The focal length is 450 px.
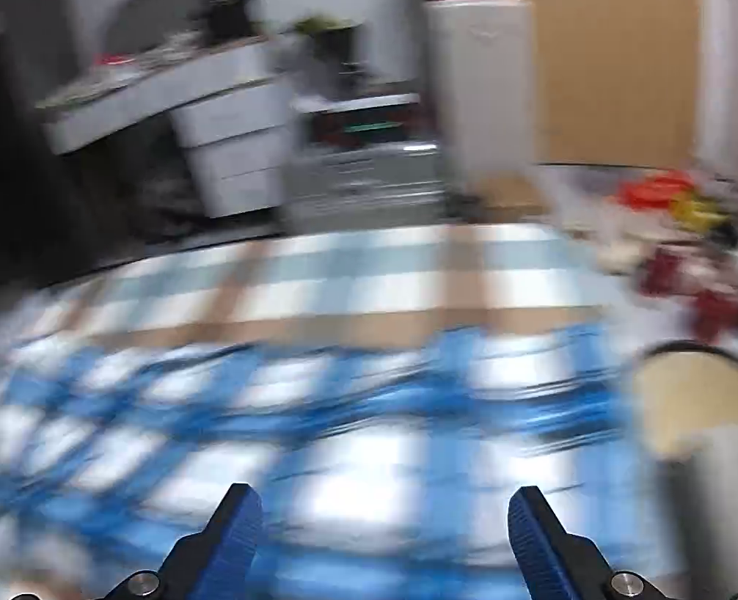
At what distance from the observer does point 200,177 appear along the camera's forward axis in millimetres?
1444

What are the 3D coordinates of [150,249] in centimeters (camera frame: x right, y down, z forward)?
(-87.1, -22.7, 165.0)

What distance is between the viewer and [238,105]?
1.29 m

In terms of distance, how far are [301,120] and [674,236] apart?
1.18m

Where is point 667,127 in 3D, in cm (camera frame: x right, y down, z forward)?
(126.4, -80.5, 153.5)

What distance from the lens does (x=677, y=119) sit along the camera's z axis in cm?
150.4

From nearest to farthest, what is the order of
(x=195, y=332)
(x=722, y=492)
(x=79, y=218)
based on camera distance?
1. (x=722, y=492)
2. (x=195, y=332)
3. (x=79, y=218)

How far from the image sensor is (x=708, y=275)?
0.85 metres

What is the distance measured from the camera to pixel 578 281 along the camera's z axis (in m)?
0.39

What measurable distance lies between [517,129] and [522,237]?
0.90 meters

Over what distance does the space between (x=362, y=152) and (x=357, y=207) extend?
0.15 m

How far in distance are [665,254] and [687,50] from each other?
123.4cm

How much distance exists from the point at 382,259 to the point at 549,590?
0.41m

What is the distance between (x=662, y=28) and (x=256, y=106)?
160.9 centimetres

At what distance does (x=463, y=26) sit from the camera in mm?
1059

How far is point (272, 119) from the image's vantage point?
1318mm

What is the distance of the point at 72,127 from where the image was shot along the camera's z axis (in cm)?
128.8

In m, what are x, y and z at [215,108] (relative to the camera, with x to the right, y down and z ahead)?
(-0.489, -0.628, 1.294)

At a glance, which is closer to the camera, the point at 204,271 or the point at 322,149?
the point at 204,271

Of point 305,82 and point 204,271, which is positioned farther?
point 305,82

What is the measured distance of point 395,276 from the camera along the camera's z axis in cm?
43.9

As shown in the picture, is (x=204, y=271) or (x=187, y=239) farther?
(x=187, y=239)

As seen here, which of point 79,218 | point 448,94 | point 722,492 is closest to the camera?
point 722,492
